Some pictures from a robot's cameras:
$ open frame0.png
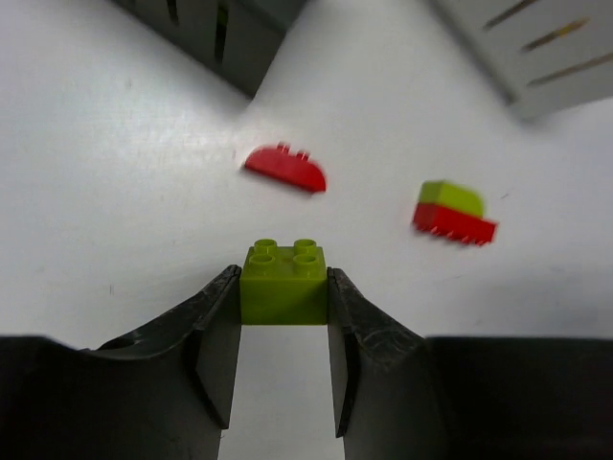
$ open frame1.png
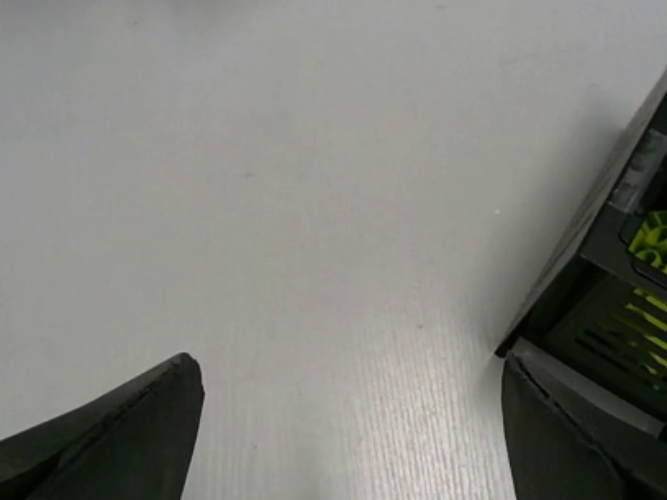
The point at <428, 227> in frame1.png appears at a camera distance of 0.387 m.
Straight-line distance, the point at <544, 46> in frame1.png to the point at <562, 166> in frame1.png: 0.099 m.
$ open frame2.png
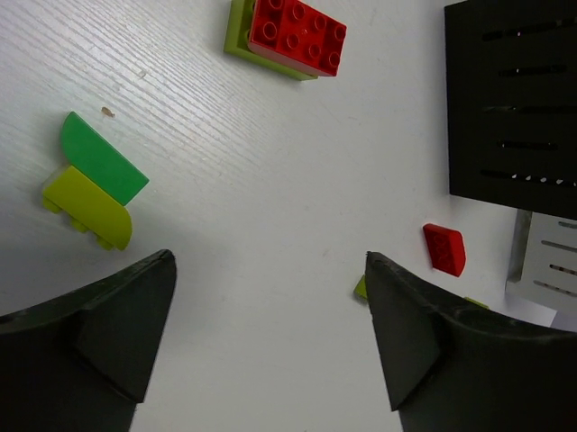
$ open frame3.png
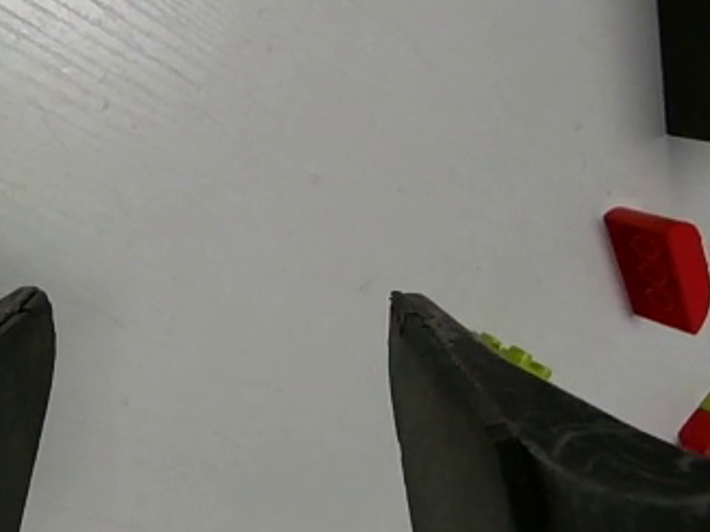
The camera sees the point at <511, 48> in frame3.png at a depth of 0.334 m.
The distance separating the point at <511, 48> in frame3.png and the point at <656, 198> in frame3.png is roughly 0.129 m.
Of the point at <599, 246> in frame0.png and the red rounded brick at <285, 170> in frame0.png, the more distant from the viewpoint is the point at <599, 246> in frame0.png.
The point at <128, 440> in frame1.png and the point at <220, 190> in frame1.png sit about 0.296 m from each other.
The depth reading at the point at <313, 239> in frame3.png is 0.298 m.
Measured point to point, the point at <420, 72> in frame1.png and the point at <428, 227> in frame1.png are 0.117 m apart.
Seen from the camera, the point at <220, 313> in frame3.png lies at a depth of 0.282 m.
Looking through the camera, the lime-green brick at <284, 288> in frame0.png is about 0.134 m away.
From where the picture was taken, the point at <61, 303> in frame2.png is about 0.088 m away.
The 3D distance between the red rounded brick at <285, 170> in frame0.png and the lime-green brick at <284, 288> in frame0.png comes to 0.155 m.
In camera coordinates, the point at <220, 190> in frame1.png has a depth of 0.395 m.
